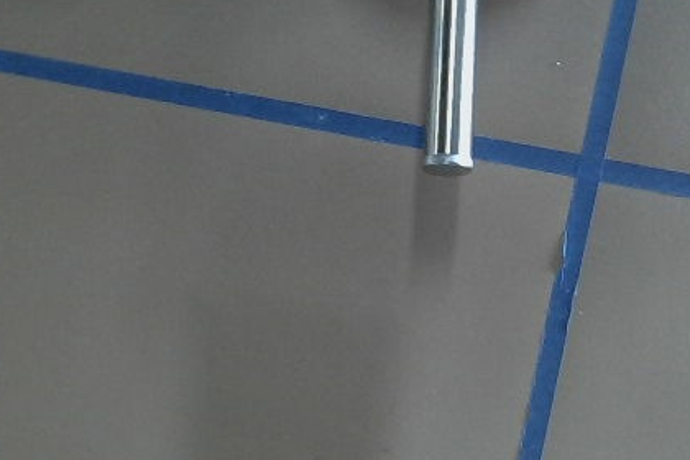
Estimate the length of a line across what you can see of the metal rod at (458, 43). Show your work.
Actual size ≈ 1.5 cm
Edges: (433, 42), (474, 44)
Size in pixels = sqrt((474 - 433)^2 + (44 - 42)^2) = 41 px
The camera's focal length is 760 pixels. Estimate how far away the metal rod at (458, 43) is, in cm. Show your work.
Depth = focal length * actual size / size in pixels = 760 * 1.5 / 41 = 27.8 cm
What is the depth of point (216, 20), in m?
0.336
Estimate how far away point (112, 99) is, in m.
0.340
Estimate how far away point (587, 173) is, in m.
0.327
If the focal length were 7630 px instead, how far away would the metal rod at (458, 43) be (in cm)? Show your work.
Depth = focal length * actual size / size in pixels = 7630 * 1.5 / 41 = 279.1 cm
